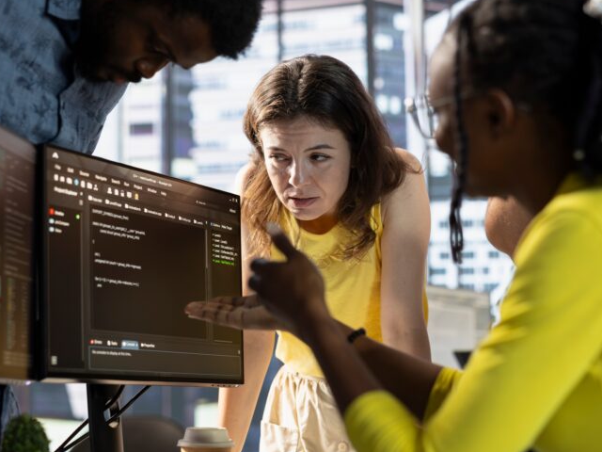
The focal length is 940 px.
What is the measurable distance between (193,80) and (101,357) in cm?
429

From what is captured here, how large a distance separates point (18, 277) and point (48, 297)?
6 cm

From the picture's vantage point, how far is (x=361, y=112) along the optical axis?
73.4 inches

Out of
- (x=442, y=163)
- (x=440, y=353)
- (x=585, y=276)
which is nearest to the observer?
(x=585, y=276)

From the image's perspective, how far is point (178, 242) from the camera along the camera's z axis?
1.49 metres

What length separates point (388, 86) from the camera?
214 inches

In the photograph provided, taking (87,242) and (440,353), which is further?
(440,353)

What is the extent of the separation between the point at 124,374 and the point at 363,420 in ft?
1.60

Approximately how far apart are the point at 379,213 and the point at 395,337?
0.83 feet

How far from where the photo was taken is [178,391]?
206 inches

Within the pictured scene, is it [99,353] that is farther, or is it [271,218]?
[271,218]

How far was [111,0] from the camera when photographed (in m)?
1.34

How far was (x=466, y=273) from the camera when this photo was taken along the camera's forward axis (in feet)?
17.0

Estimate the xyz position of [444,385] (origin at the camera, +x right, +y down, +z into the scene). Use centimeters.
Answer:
(19, 21, 123)

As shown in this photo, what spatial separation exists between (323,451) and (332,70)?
0.74 m

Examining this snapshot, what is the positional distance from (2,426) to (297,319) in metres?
0.45

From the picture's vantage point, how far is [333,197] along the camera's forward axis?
184 cm

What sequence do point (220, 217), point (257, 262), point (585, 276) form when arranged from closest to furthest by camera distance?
point (585, 276) < point (257, 262) < point (220, 217)

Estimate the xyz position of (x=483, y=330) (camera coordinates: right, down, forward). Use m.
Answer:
(0.86, 0.50, 4.44)

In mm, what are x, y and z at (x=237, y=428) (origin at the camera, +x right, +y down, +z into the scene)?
(-127, 404, 1879)

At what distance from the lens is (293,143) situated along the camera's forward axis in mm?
1804

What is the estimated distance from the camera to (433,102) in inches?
44.4

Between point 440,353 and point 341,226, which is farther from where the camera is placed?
point 440,353
